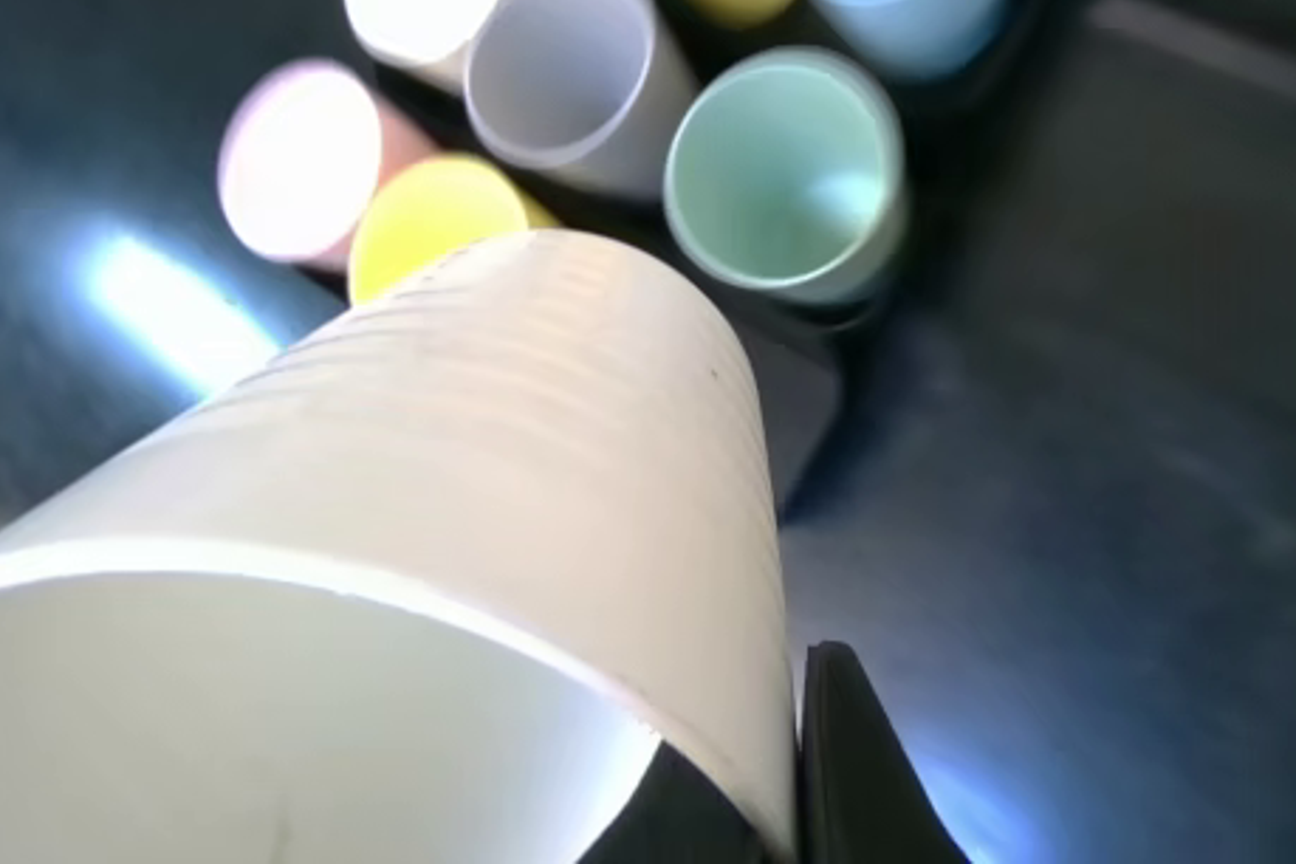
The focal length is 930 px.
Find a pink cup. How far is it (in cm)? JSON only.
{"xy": [317, 142], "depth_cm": 34.6}
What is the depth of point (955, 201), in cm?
35.7
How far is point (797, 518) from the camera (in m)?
0.358
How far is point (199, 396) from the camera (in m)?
0.460
